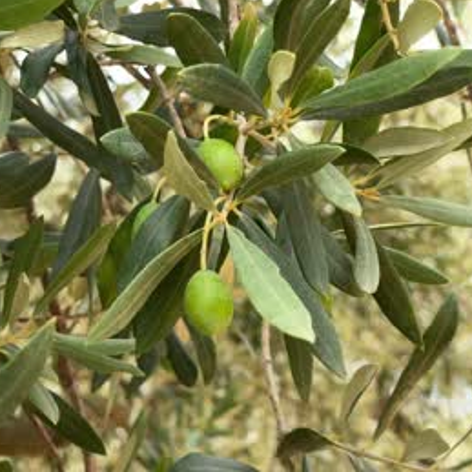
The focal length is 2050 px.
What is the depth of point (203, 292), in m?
0.639
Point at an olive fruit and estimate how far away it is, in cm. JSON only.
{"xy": [208, 303], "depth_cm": 63.8}
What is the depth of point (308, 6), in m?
0.680
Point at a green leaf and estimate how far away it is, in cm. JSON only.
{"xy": [401, 99], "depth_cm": 67.6}
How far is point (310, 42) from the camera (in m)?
0.669
